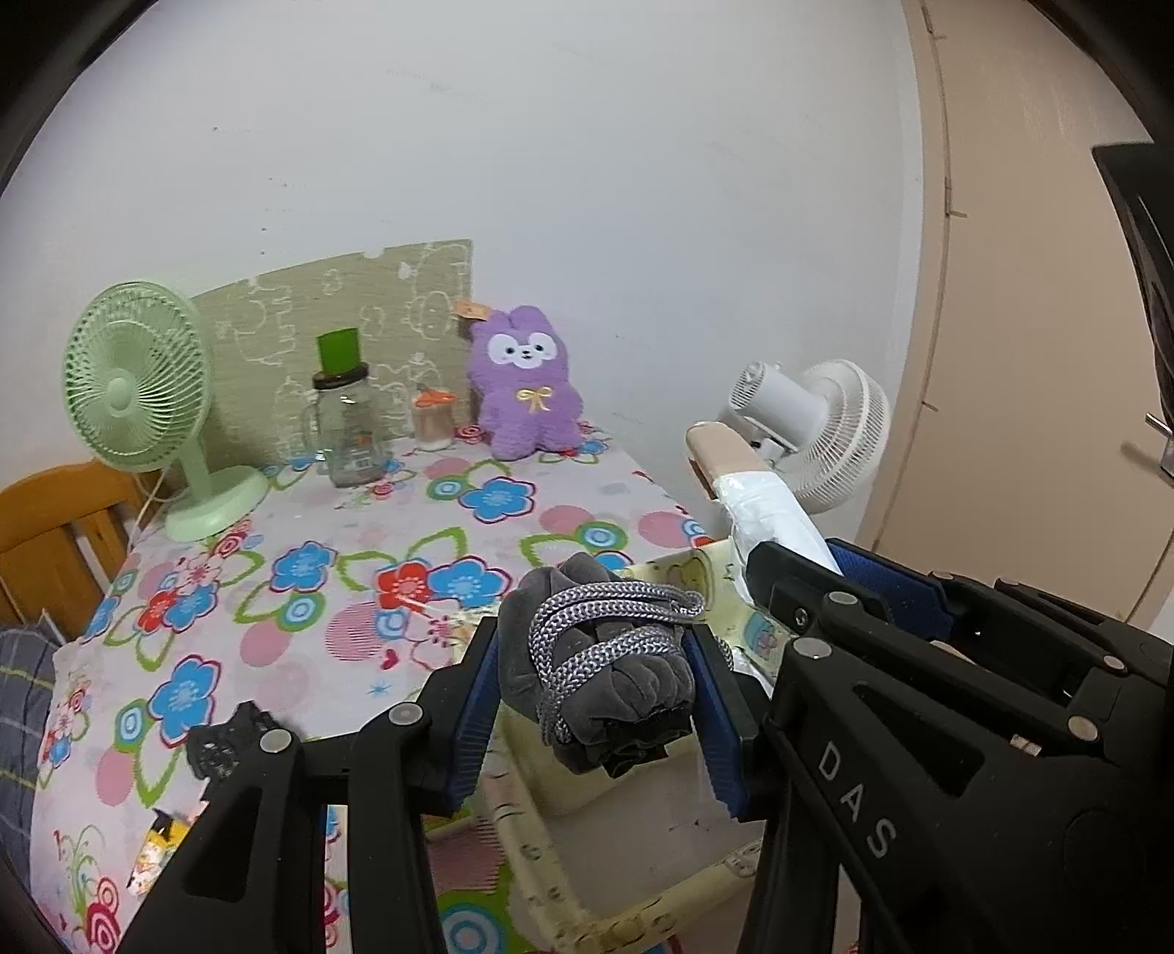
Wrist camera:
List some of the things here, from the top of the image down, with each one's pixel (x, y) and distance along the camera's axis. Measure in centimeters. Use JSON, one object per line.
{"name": "purple plush toy", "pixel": [518, 365], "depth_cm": 54.9}
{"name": "glass jar", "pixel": [432, 414], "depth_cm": 56.0}
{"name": "white fan", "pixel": [831, 423], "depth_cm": 66.1}
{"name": "glass jar", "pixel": [343, 424], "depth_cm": 46.3}

